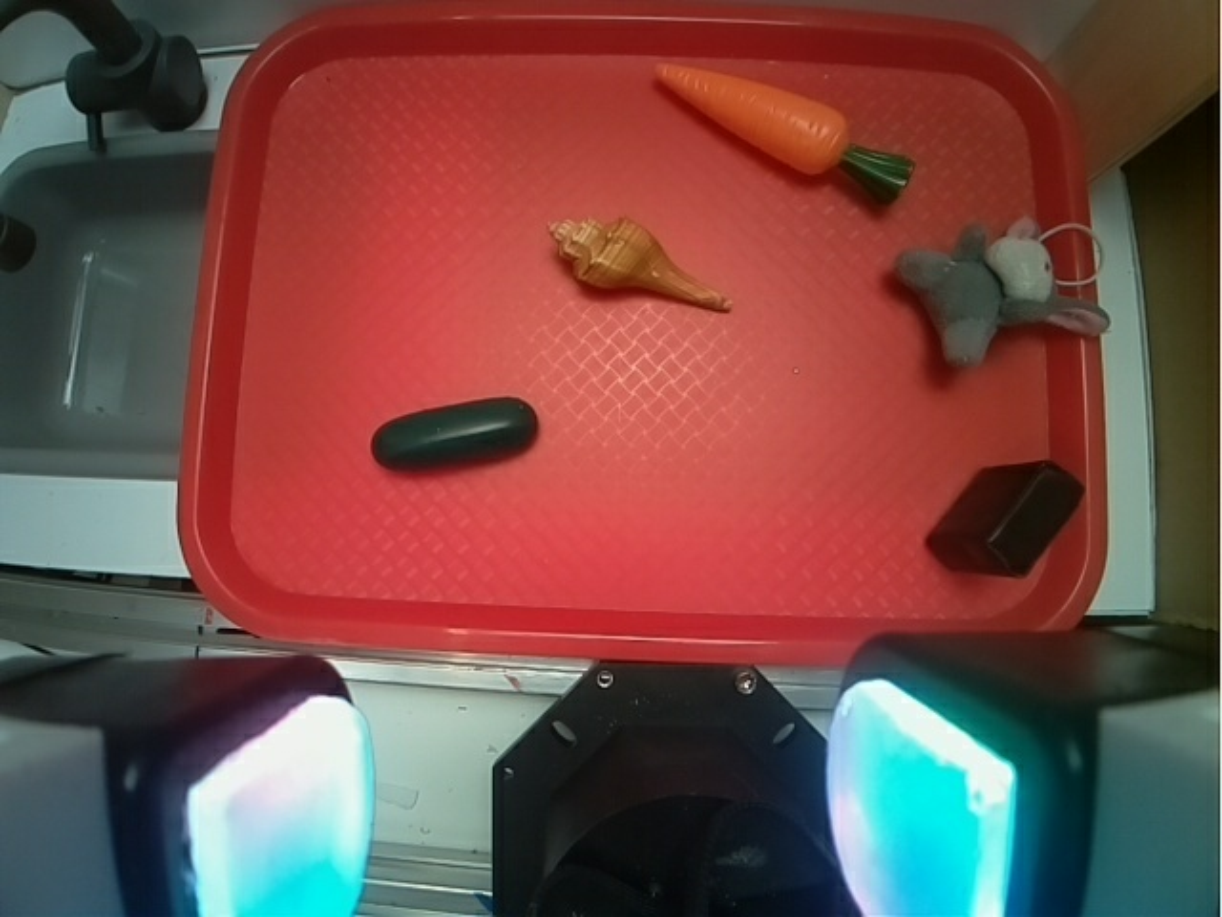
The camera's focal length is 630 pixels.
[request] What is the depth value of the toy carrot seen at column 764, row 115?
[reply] approximately 0.28 m
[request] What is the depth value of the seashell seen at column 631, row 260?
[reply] approximately 0.27 m
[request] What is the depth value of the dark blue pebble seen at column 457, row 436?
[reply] approximately 0.27 m
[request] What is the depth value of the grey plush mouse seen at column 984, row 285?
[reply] approximately 0.26 m
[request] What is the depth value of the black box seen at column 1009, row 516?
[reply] approximately 0.23 m
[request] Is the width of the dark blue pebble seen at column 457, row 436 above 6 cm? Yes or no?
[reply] no
